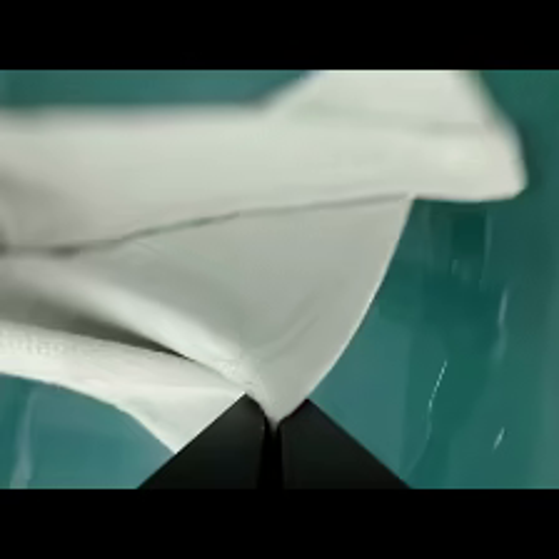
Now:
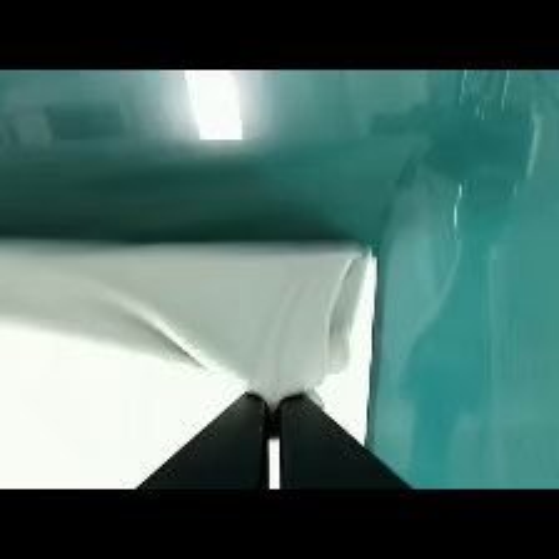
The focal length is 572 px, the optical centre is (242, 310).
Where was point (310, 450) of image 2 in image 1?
on the gripper
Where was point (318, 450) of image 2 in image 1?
on the gripper
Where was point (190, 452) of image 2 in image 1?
on the gripper
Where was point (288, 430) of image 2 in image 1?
on the gripper
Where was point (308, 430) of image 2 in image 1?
on the gripper
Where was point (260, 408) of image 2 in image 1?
on the gripper
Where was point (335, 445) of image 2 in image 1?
on the gripper
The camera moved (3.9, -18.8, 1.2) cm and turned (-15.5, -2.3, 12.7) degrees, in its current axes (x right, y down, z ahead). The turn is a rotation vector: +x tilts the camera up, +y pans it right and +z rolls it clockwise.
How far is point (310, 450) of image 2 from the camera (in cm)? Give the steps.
In image 1: it moves with the camera, so can't triangulate
Depth by eye ≈ 12.2 cm
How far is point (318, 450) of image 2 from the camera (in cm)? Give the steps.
In image 1: it moves with the camera, so can't triangulate
Depth by eye ≈ 12.1 cm
